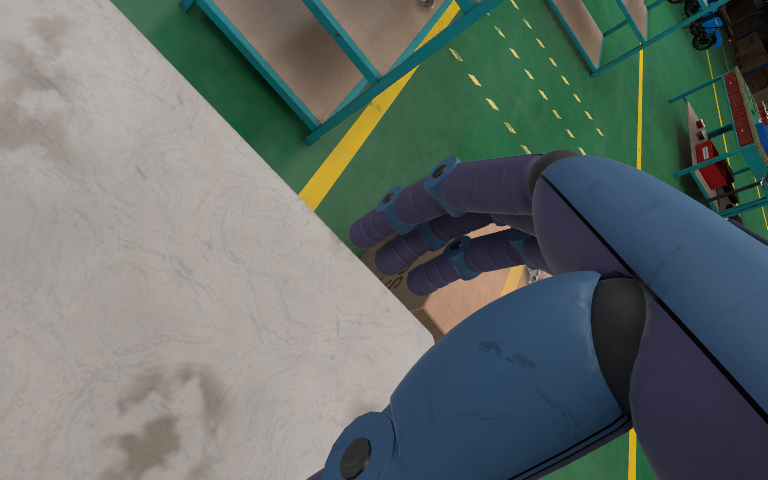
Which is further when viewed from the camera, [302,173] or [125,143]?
[302,173]

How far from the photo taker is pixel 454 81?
9.614ft

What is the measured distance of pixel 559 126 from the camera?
151.17 inches

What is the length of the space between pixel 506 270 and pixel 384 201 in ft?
4.622

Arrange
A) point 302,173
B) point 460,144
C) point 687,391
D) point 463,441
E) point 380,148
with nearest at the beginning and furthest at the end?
1. point 687,391
2. point 463,441
3. point 302,173
4. point 380,148
5. point 460,144

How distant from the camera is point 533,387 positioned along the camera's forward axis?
0.271 ft

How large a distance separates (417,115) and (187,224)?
2.108 m

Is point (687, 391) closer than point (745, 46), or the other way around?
point (687, 391)

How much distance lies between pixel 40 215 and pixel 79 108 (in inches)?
4.79

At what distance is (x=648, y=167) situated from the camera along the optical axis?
5.175m

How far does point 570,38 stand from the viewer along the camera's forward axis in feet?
15.684

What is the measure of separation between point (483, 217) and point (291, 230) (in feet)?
1.558

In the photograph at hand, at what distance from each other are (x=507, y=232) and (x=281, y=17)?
77.06 inches

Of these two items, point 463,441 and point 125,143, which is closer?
point 463,441

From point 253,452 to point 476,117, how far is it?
8.826 ft

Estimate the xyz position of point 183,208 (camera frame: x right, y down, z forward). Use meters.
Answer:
(-0.213, -0.034, 0.559)

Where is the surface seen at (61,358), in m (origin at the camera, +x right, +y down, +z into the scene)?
(-0.268, 0.098, 0.436)

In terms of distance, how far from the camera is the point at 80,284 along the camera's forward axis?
1.524 ft

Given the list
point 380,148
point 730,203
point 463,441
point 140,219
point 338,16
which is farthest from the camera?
point 730,203

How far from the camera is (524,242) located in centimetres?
19.3

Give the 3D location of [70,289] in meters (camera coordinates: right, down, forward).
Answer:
(-0.273, 0.043, 0.458)

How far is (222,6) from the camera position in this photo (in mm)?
1743

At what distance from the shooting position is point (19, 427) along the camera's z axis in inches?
15.81
